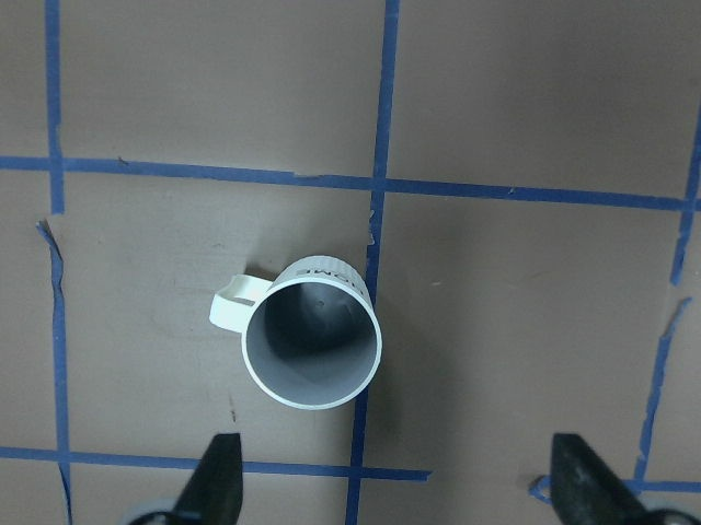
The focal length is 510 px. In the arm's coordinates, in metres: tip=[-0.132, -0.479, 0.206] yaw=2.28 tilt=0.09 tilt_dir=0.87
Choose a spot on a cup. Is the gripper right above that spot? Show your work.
Cup: pixel (308, 325)
Spot straight below the gripper: (371, 316)
Gap right in the picture ≈ -0.043 m
Gap up in the picture ≈ -0.029 m
Picture right, in the arm's axes = (cos(yaw), sin(yaw)) = (cos(2.28), sin(2.28)) = (-0.651, 0.759)
Picture up, in the arm's axes = (-sin(yaw), cos(yaw)) = (-0.759, -0.651)
Move = gap right × picture right + gap up × picture up = -0.043 × (-0.651, 0.759) + (-0.029) × (-0.759, -0.651) = (0.050, -0.014) m
New position = tip + move = (-0.132, -0.479) + (0.050, -0.014) = (-0.082, -0.493) m
Length of the move = √(0.050² + (-0.014)²) = 0.052 m
Lined up (within 0.02 m)? 0.052 ≥ 0.02, so no
